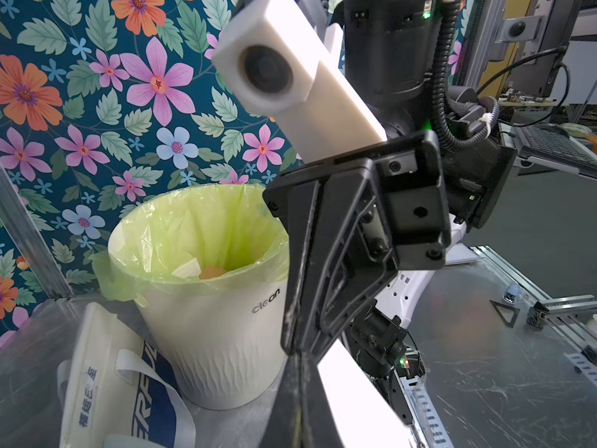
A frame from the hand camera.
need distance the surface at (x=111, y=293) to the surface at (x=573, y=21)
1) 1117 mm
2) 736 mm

2

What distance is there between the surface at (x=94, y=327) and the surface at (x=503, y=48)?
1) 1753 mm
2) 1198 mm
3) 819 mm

3

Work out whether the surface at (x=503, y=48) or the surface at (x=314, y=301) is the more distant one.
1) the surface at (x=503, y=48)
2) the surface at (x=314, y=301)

1

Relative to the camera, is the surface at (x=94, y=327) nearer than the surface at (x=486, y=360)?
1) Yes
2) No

1

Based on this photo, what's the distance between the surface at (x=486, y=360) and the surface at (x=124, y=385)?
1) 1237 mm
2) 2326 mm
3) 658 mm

3

